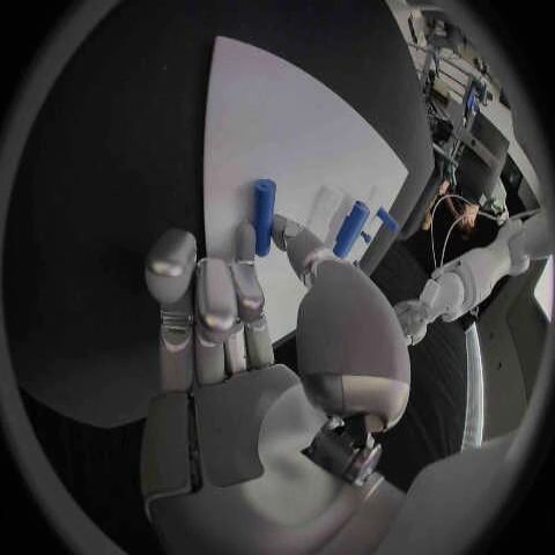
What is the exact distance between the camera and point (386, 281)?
4.620 ft

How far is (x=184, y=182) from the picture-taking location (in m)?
0.079

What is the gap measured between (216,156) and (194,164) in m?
0.014

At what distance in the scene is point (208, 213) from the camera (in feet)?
0.319

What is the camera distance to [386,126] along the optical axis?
12.6 centimetres

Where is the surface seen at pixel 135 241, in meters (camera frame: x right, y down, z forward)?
(-0.093, -0.020, 0.079)

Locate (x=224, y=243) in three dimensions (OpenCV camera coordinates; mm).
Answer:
(-39, -22, 120)

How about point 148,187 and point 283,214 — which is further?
point 283,214

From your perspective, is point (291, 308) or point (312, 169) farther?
point (291, 308)

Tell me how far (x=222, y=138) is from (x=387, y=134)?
0.207 m

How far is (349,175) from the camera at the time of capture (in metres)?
0.148

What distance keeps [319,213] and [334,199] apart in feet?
0.066

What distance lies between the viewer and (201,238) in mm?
110

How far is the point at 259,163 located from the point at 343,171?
10.0cm

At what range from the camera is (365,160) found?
0.146 meters

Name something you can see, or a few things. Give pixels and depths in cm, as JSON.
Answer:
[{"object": "blue peg", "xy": [263, 215], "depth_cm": 11.4}]

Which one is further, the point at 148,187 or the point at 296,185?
the point at 296,185

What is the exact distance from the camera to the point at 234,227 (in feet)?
0.383
